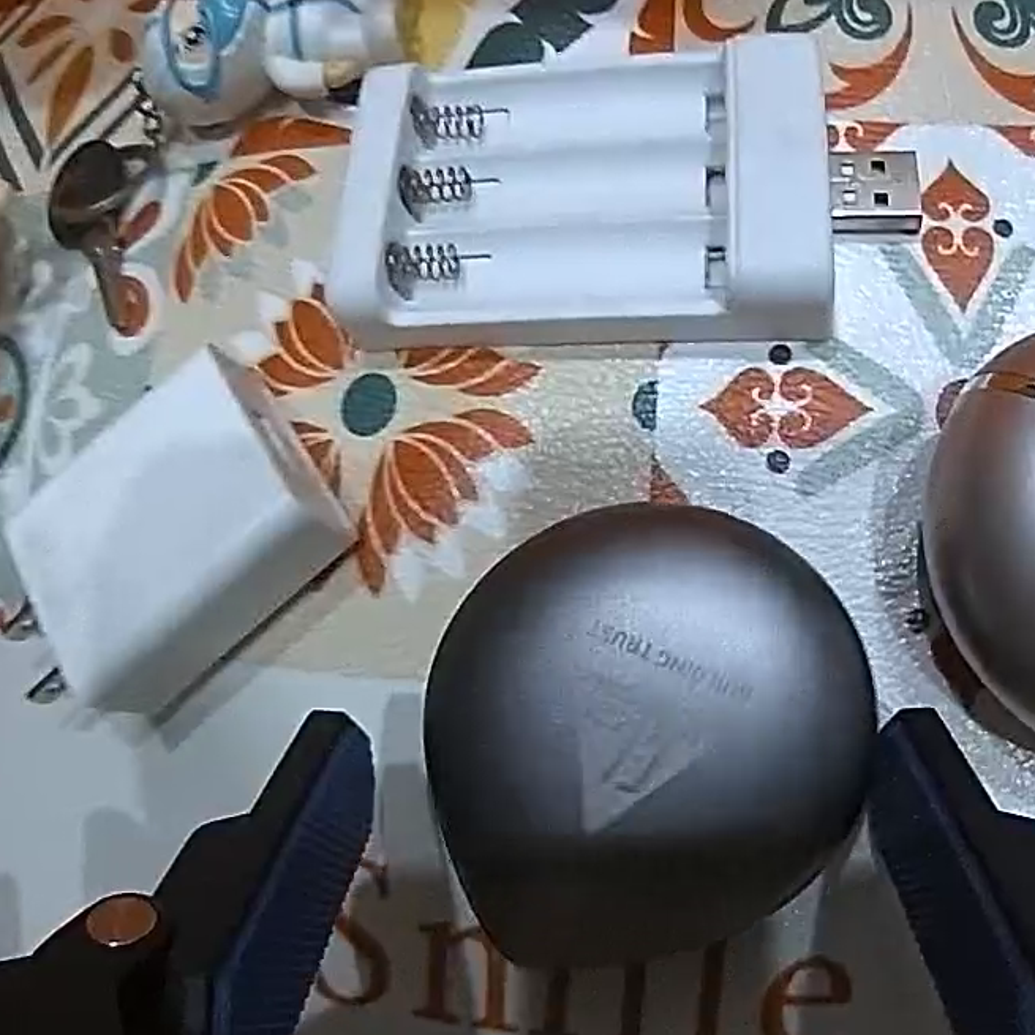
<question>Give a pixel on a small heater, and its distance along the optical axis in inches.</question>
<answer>I don't see a small heater.</answer>
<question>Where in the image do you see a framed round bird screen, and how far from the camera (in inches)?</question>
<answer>There isn't a framed round bird screen in this view.</answer>
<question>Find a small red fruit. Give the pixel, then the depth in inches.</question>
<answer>I can't see the small red fruit here.</answer>
